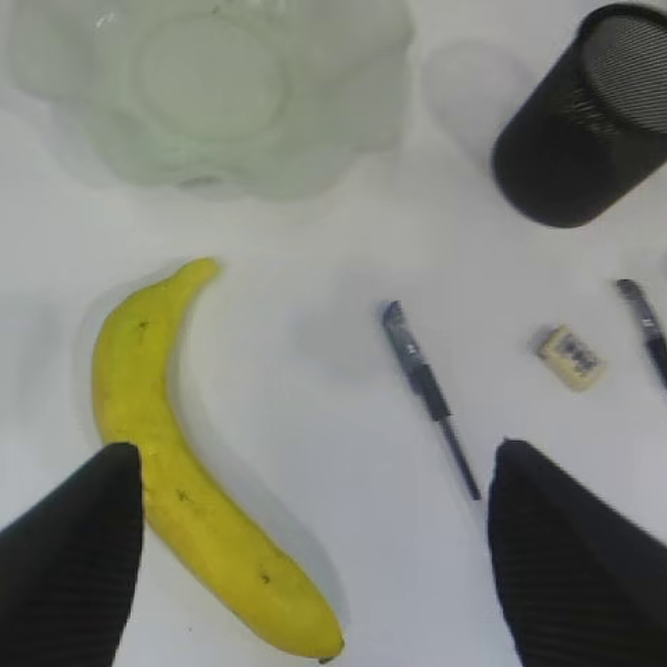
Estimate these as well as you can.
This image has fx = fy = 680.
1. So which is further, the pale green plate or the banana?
pale green plate
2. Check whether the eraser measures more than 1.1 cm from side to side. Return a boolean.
true
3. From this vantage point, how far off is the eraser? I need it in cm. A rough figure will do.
39
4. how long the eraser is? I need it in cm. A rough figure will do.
4
